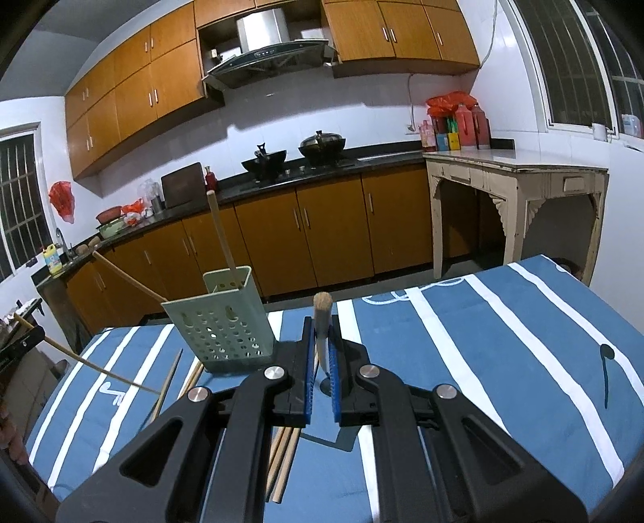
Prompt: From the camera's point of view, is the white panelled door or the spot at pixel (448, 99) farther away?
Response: I can't see the white panelled door here.

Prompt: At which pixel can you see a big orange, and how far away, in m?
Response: I can't tell, because I don't see any big orange.

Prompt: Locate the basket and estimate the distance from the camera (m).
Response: (226, 318), 0.30 m

